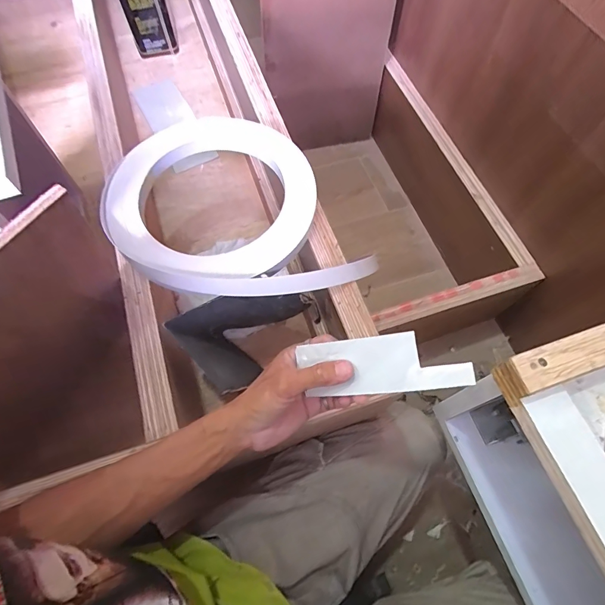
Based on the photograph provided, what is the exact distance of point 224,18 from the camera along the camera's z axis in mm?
711

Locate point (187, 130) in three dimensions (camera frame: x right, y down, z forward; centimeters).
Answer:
(-15.9, -23.7, 54.0)

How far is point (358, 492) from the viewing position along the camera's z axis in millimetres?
490

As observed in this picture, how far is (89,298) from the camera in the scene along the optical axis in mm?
429

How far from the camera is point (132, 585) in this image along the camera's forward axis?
28.4 centimetres

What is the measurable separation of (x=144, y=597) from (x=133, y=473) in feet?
0.309

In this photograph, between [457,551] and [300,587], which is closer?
[300,587]

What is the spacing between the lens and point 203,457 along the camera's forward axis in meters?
0.355

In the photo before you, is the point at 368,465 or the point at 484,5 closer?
the point at 368,465

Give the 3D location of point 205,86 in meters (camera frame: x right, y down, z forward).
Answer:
(-0.228, -0.507, 0.914)

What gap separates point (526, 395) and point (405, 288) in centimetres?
66.2

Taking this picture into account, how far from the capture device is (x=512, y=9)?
25.52 inches

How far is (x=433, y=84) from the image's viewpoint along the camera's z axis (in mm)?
896

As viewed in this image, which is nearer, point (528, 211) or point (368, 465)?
point (368, 465)

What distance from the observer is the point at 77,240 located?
356 mm

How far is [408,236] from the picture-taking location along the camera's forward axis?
1.020 meters

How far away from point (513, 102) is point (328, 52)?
1.524 feet

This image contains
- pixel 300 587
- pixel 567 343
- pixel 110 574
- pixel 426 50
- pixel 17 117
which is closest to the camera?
pixel 110 574

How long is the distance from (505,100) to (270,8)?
532mm

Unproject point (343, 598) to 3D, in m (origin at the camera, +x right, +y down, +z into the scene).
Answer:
(0.048, 0.340, 0.449)

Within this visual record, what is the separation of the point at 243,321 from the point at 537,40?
644 mm

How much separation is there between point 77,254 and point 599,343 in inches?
18.15

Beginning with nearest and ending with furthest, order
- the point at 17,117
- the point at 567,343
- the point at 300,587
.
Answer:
the point at 567,343 → the point at 300,587 → the point at 17,117
